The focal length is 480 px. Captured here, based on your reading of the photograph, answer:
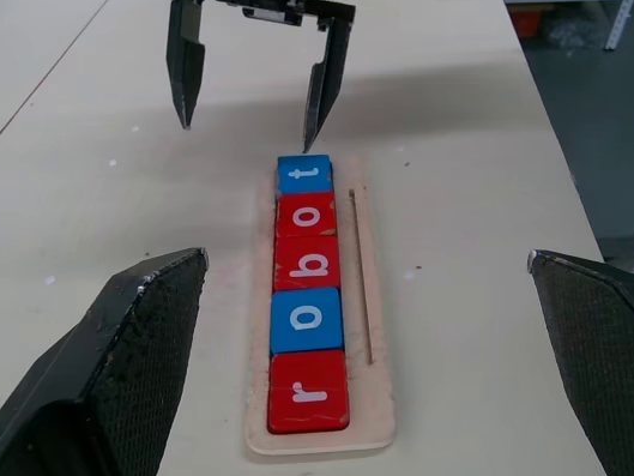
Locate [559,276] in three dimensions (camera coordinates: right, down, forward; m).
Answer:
(0.046, 0.007, 0.088)

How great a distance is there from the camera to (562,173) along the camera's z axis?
0.265 meters

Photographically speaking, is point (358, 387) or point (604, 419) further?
point (358, 387)

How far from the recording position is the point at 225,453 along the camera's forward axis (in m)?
0.182

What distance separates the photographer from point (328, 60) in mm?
250

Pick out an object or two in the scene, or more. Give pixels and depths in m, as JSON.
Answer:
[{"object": "wooden tray", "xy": [364, 337], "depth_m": 0.204}]

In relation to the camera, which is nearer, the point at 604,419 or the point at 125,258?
the point at 604,419

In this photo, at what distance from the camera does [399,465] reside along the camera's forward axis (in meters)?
0.175

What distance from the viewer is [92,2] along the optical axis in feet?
1.470

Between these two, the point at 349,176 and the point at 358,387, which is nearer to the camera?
the point at 358,387

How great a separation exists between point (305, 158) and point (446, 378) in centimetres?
14.4

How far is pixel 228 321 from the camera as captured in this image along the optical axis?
8.65 inches

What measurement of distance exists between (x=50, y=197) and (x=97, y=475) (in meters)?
0.263

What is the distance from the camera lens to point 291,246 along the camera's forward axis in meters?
0.234

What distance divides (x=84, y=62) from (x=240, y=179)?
0.206 metres

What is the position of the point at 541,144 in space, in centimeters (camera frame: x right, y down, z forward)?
(13.7, -5.7, 28.2)

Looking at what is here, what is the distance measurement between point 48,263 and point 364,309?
17.0cm

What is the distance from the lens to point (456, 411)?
0.185 meters
